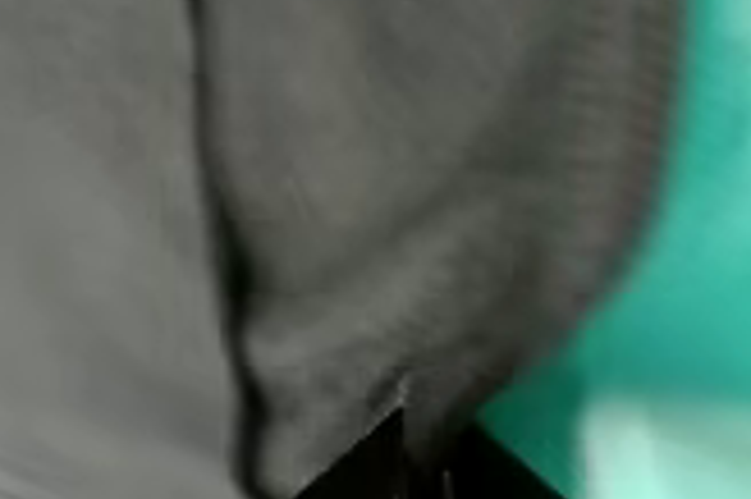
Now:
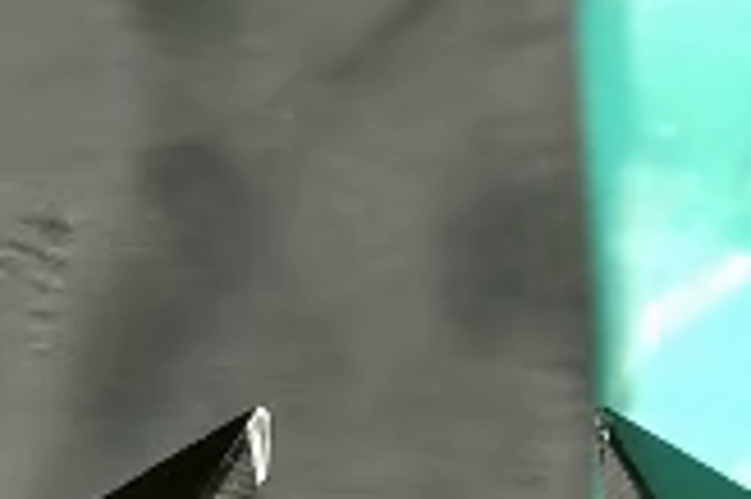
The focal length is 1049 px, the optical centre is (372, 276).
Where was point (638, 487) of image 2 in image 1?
on the gripper
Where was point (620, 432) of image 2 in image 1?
on the gripper
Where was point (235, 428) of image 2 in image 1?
on the gripper
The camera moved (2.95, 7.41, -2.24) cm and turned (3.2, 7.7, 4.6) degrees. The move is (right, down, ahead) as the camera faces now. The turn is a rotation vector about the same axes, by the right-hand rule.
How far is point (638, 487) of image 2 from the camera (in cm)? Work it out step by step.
In image 1: it moves with the camera, so can't triangulate
Depth: about 14.0 cm
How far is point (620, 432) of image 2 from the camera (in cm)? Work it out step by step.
In image 1: it moves with the camera, so can't triangulate
Depth: about 15.3 cm
